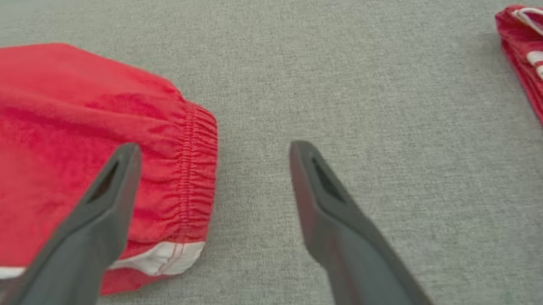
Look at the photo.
camera to the surface at <529, 74> distance pls
Use meters. Answer in a sentence.
Answer: From where the picture was taken, the surface at <529, 74> is about 0.236 m away.
From the camera, how far is the surface at <63, 77> in meters? Answer in a sentence.
Answer: The distance from the camera to the surface at <63, 77> comes out to 0.154 m.
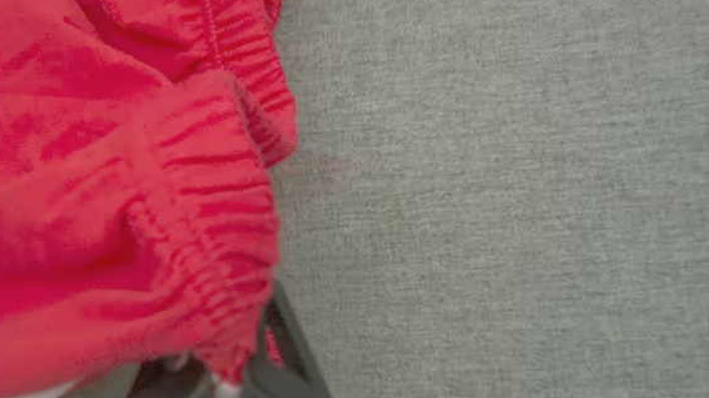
camera to the surface at <494, 28> distance pls
Use meters. Answer in a sentence.
Answer: From where the picture was taken, the surface at <494, 28> is about 0.188 m away.
From the camera, how far is the surface at <581, 371> in meters? Answer in a sentence.
Answer: The distance from the camera to the surface at <581, 371> comes out to 0.162 m.
